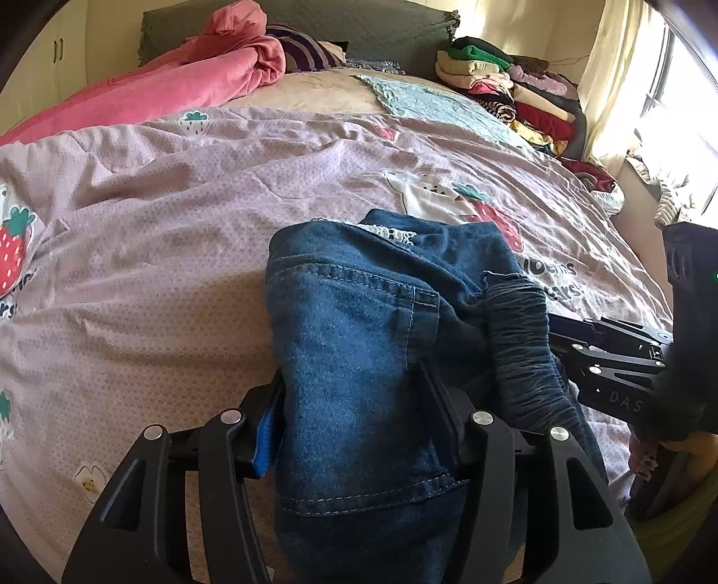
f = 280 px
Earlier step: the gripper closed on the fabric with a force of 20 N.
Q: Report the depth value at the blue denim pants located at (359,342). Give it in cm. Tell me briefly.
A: Roughly 10.9 centimetres.
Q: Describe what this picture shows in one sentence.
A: Black grippers hold a blue denim garment over a bed with a strawberry-print cover, with a stack of folded clothes near a window in the background.
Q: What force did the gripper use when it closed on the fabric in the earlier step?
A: The gripper closed with a force of 20 N.
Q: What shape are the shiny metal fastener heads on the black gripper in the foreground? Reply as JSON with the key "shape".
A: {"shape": "round"}
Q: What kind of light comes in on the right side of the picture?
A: Bright daylight from a window
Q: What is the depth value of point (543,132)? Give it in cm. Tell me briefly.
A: It's 117.3 centimetres away.
